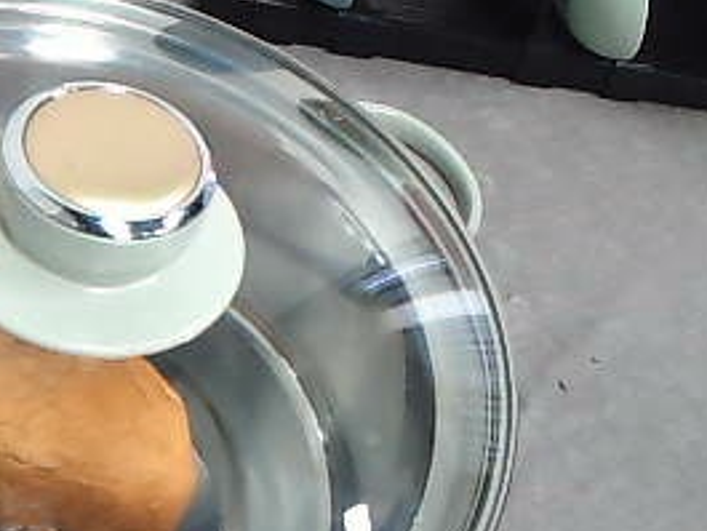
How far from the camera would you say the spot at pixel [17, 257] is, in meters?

0.275 meters

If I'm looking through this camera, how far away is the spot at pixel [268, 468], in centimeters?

41.9 centimeters

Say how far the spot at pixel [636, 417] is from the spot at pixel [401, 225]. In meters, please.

0.209 meters

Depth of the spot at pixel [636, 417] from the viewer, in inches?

21.2 inches

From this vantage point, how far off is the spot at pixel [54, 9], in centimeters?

37.8 centimeters

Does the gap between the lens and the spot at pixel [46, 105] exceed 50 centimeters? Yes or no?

no

